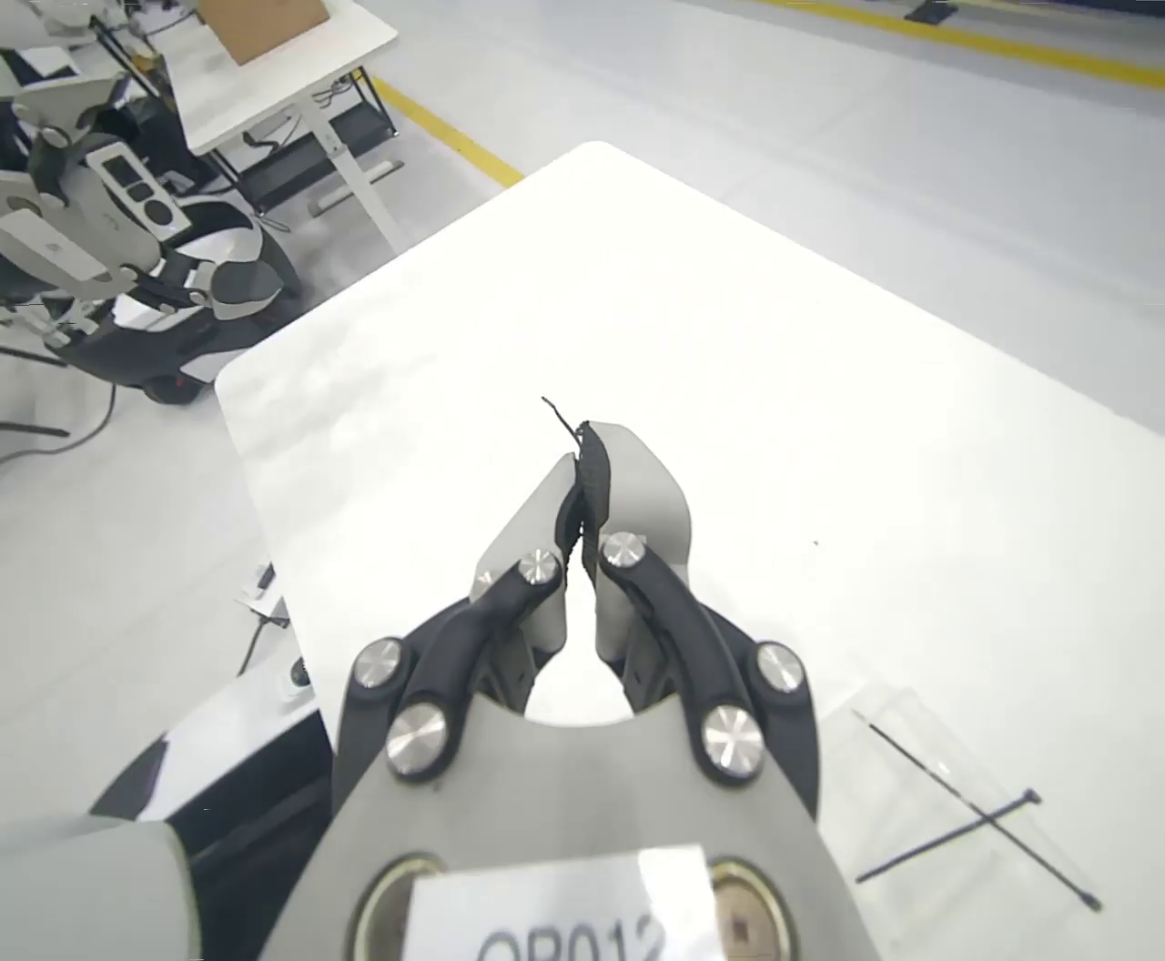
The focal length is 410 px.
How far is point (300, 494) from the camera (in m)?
0.387
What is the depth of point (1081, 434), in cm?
28.6
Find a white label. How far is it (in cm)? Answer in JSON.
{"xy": [565, 901], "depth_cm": 4.4}
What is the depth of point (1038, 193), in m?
1.075
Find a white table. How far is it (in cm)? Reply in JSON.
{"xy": [820, 410], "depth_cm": 32.8}
